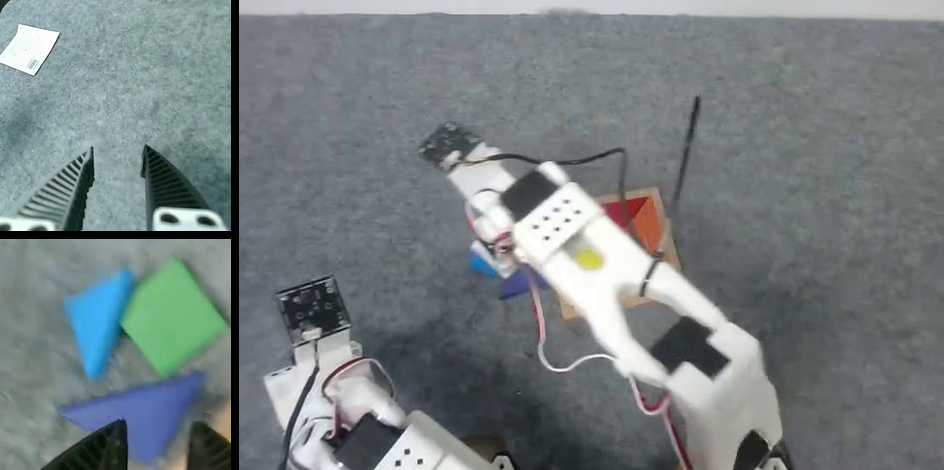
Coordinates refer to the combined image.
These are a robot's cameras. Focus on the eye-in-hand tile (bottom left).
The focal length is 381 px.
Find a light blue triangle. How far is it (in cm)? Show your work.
Position in the image: (97, 318)
Endpoints: (66, 311), (121, 327)
Size in the image = sqrt((121 - 66)^2 + (327 - 311)^2) = 57 px
Actual size ≈ 2.5 cm
Distance = focal length * actual size / size in the image = 381 * 2.5 / 57 = 16.7 cm
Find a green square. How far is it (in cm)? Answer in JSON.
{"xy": [172, 317], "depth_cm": 16.1}
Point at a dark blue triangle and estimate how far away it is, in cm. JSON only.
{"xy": [140, 412], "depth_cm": 16.7}
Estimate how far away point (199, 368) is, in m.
0.172
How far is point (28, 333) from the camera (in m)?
0.167
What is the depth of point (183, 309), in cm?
16.0
